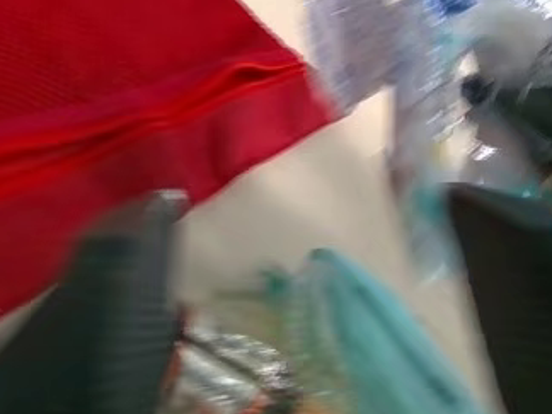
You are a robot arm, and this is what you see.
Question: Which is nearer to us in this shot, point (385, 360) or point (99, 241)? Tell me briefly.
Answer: Point (99, 241) is nearer.

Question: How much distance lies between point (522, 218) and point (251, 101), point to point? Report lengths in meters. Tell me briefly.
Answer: It comes to 0.228 m.

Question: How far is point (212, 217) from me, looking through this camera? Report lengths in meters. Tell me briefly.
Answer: Maybe 0.244 m.

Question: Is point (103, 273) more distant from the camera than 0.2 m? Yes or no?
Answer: no

